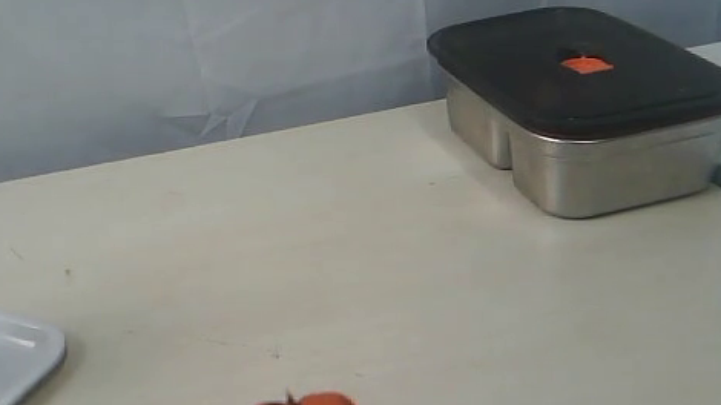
Does the width of the dark metal-edged container at <606, 117> fall short of 19 in? Reply YES or NO.
YES.
Does the dark lid have to shift right or left so it's in the horizontal middle of the photo?
Left.
